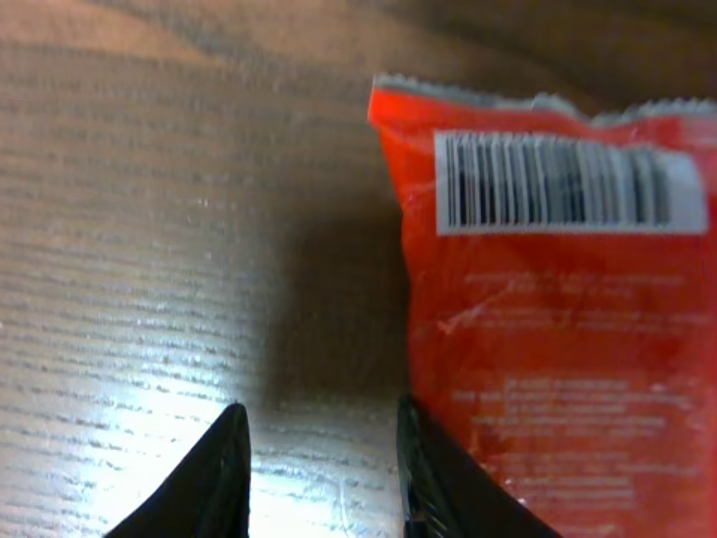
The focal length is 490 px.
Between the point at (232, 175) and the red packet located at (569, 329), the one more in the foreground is the red packet located at (569, 329).
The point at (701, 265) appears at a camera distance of 8.9 cm.
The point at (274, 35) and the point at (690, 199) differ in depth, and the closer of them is the point at (690, 199).
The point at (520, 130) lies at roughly 9.4 cm from the camera.
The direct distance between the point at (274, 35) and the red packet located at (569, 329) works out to 8.8 cm.
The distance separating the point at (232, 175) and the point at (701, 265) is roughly 9.3 cm.
